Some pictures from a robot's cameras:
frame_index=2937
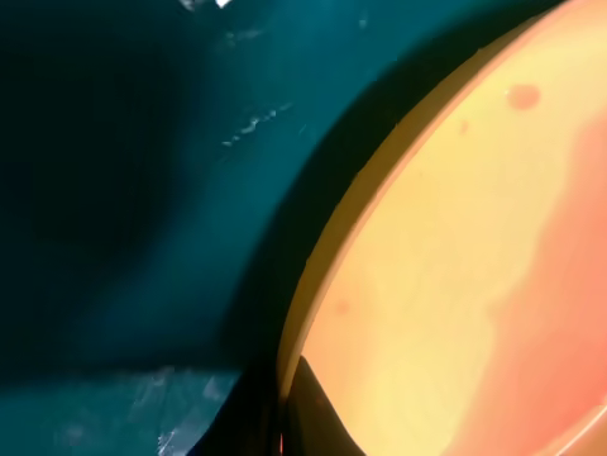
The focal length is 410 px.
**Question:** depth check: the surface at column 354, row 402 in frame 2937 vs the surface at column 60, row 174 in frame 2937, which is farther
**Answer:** the surface at column 354, row 402 in frame 2937

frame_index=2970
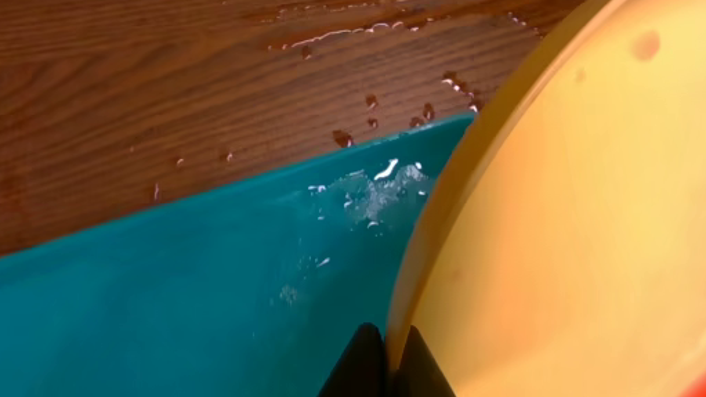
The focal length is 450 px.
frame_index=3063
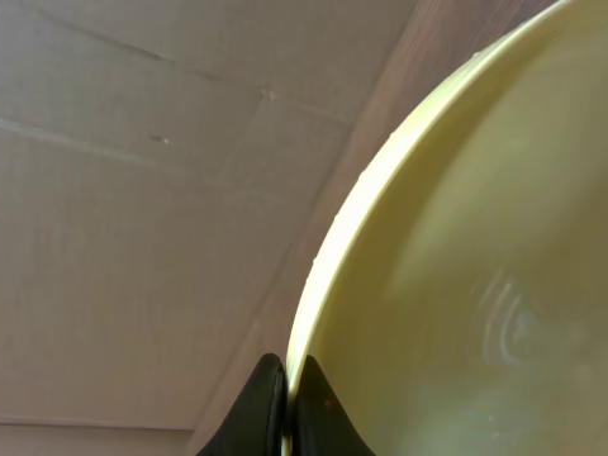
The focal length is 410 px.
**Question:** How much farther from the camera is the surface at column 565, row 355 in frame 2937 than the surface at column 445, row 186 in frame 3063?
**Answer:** 38mm

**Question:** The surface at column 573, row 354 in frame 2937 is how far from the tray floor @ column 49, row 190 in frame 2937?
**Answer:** 163mm

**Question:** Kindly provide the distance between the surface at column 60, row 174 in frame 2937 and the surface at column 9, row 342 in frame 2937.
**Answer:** 35mm

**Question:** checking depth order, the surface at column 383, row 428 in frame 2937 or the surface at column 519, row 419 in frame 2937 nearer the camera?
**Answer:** the surface at column 383, row 428 in frame 2937

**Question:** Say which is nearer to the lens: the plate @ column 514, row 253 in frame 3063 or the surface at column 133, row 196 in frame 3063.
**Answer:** the plate @ column 514, row 253 in frame 3063

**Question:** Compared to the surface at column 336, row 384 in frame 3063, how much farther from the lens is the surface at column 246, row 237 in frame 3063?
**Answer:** 539mm

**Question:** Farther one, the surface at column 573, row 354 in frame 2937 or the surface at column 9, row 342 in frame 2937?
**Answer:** the surface at column 573, row 354 in frame 2937

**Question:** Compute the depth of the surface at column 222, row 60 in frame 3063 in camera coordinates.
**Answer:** 479mm

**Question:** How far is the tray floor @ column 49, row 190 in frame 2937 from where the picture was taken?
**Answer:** 69mm

